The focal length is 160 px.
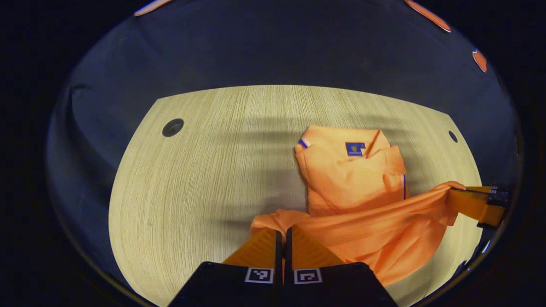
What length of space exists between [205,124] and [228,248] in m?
0.279

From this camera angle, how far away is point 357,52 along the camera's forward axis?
241mm

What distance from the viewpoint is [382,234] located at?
153 millimetres

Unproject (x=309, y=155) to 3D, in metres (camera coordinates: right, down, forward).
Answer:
(0.058, 0.004, 0.247)

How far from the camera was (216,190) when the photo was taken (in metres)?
0.233

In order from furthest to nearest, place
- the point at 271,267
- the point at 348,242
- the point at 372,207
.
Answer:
the point at 372,207 > the point at 348,242 > the point at 271,267

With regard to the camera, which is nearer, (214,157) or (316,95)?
(214,157)

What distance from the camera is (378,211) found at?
162 mm

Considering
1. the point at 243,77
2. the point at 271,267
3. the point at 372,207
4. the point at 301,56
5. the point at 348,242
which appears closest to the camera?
the point at 271,267

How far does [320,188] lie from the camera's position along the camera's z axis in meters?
0.218

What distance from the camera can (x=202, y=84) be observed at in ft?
1.127

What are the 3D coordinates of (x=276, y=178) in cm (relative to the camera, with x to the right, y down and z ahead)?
(0.6, 4.4, 24.2)

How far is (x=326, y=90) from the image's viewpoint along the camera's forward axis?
0.378 metres

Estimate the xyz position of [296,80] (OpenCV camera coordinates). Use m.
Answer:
(0.055, -0.208, 0.354)

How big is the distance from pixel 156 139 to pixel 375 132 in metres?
0.488

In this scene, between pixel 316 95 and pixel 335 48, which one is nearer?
pixel 335 48

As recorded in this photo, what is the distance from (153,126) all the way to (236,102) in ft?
0.779

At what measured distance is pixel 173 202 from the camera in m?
0.220

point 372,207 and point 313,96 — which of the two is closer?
point 372,207

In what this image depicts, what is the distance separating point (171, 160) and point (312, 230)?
0.286 meters

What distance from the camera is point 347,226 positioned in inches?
6.08

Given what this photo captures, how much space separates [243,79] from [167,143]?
0.246 m

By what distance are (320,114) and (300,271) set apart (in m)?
0.326
